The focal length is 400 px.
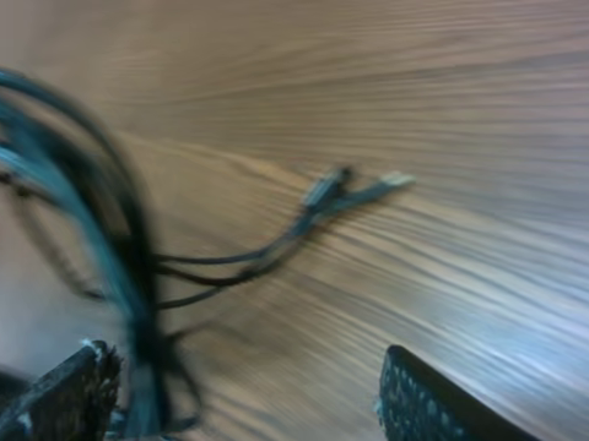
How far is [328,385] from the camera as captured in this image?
0.24m

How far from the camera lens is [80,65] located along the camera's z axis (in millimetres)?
633

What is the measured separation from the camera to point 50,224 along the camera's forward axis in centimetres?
49.8

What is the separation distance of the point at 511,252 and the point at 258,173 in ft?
0.63

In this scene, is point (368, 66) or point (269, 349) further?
point (368, 66)

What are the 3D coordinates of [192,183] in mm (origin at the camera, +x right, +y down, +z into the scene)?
(-99, -36, 373)

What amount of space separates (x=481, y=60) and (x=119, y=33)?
0.54 meters

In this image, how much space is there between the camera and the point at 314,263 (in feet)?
0.90

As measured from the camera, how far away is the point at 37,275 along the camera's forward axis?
47.4cm

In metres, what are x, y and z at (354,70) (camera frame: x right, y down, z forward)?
(0.046, -0.118, 0.316)

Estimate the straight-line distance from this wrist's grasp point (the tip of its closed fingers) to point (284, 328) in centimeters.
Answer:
18.0

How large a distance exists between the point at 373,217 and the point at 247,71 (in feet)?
0.70

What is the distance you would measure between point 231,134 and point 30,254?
351mm

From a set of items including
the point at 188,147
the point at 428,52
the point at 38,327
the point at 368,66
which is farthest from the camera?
the point at 38,327

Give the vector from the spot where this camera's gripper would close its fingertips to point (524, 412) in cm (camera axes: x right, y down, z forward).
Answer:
(11.5, 5.4, 9.9)

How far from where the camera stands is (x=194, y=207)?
35.9 centimetres

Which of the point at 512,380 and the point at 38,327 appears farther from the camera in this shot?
the point at 38,327

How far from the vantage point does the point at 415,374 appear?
0.08 m

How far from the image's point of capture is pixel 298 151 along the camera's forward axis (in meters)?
0.32

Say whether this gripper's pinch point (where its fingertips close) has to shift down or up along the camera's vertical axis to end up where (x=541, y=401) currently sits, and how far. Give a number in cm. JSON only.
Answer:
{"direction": "down", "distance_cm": 4.8}

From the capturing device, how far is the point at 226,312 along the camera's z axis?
29.9 centimetres

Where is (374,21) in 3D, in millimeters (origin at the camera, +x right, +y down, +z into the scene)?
(63, -159, 323)

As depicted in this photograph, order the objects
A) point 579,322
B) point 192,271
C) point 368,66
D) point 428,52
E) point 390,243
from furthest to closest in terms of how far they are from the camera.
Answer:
1. point 192,271
2. point 368,66
3. point 428,52
4. point 390,243
5. point 579,322

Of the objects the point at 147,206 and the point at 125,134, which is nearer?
the point at 147,206

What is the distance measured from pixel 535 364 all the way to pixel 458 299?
44 millimetres

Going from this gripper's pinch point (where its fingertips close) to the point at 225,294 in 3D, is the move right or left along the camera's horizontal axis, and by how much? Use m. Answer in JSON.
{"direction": "left", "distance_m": 0.045}

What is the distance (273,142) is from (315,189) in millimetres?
67
